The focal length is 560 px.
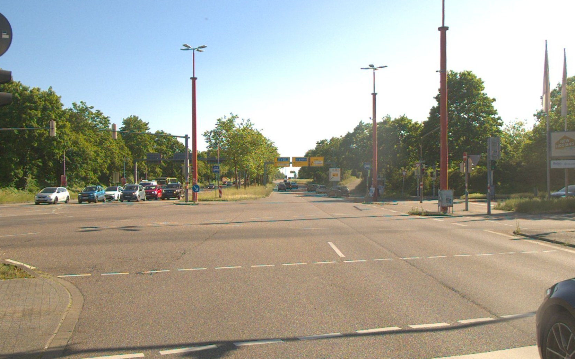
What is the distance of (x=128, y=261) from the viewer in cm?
1149

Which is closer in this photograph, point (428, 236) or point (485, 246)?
point (485, 246)

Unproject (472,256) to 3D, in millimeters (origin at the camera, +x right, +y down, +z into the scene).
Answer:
(4185, 1653, 12697)

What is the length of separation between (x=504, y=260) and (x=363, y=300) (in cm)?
549

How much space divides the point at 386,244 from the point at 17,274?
8.95 m

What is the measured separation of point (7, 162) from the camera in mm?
61738

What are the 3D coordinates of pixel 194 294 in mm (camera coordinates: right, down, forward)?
(-1341, 1590, 8082)

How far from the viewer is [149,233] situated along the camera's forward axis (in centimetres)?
1753

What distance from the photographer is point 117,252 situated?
12.8m

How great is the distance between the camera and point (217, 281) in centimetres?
913

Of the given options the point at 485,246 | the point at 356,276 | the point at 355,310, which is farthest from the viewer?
the point at 485,246

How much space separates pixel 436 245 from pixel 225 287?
7661 mm

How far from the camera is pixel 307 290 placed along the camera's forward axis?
8490 mm

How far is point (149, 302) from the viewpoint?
7524 millimetres

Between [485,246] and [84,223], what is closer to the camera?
[485,246]

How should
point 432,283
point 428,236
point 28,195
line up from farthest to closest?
1. point 28,195
2. point 428,236
3. point 432,283

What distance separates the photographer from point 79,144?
2993 inches

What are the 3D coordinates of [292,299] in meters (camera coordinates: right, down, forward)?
(0.07, 1.60, 7.79)

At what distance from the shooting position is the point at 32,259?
11484 mm

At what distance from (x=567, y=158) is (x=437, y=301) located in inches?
1355

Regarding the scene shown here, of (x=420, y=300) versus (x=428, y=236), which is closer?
(x=420, y=300)

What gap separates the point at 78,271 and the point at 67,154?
68629mm

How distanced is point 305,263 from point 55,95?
61.7m
